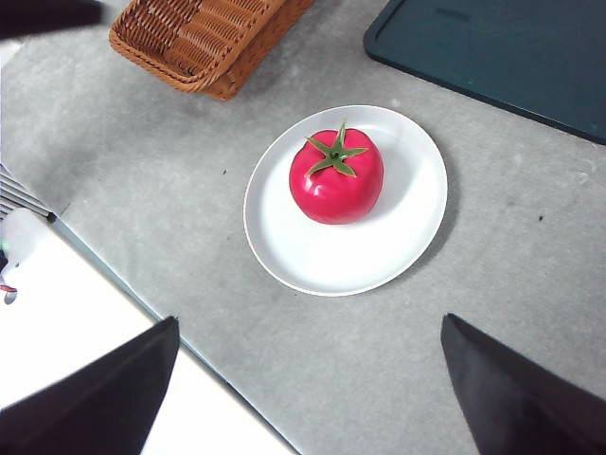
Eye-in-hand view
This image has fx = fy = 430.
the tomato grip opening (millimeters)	75
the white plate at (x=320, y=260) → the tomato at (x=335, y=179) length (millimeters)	80
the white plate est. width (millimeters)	185
